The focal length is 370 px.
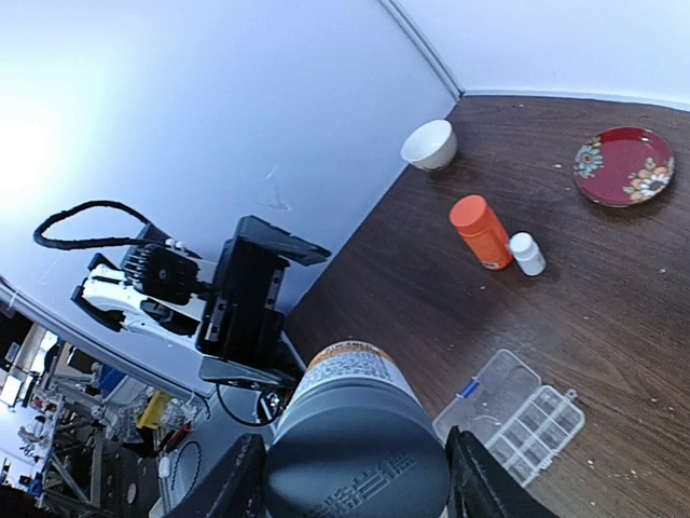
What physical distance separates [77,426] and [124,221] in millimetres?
4148

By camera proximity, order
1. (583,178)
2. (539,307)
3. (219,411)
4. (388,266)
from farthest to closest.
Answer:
(219,411), (388,266), (583,178), (539,307)

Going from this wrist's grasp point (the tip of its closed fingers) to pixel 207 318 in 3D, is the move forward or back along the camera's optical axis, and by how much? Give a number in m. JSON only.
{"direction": "forward", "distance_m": 0.194}

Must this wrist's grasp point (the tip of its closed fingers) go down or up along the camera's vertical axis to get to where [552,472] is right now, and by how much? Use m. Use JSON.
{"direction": "down", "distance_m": 0.170}

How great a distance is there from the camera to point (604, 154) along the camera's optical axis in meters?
0.44

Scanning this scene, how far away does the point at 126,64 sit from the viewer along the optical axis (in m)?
0.53

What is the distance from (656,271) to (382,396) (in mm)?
418

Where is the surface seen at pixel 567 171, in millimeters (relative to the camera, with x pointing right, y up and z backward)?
(338, 132, -490)

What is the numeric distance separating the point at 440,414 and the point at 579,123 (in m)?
0.52

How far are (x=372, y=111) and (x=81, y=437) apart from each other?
4495 millimetres

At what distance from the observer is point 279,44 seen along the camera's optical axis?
0.66m

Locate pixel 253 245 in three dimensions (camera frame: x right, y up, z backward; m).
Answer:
(-0.078, 0.009, -0.289)

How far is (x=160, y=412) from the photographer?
2.919ft

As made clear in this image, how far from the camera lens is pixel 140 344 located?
71.3cm

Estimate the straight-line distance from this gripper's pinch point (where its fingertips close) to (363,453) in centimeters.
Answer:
1.5

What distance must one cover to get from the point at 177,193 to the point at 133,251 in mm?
488

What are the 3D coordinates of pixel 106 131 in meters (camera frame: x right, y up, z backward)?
(-0.461, 0.236, -0.558)

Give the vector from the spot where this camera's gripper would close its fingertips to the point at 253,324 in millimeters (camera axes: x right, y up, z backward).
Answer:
(-84, -4, -211)

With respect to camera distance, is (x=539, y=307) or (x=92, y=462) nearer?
(x=539, y=307)

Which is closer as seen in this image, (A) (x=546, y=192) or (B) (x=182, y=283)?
(B) (x=182, y=283)

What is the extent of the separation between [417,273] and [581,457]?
38.5 cm

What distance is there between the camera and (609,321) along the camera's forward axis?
34.1 cm

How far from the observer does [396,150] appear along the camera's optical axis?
0.85 metres

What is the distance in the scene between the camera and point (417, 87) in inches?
32.64

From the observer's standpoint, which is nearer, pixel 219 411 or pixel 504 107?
pixel 504 107

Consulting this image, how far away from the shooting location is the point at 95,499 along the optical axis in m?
2.39

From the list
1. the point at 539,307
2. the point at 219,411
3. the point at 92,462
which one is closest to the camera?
the point at 539,307
